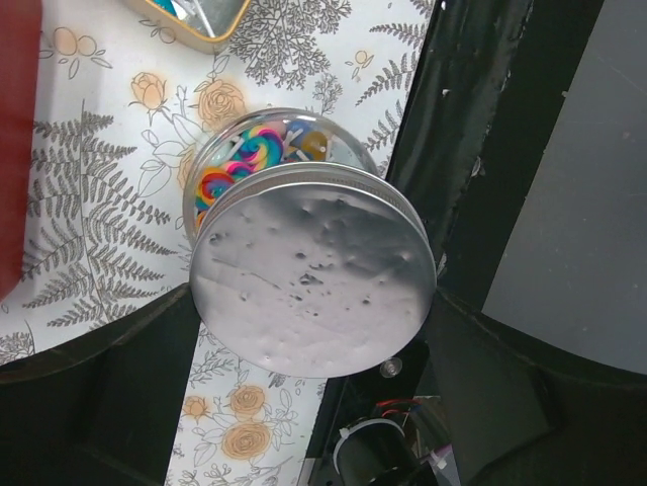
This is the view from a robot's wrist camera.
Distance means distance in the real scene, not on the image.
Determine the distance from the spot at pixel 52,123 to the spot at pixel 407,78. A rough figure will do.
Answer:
21 centimeters
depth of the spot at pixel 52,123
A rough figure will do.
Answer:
21 centimeters
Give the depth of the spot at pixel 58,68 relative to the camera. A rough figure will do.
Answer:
20 centimeters
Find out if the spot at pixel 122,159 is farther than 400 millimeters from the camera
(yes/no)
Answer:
No
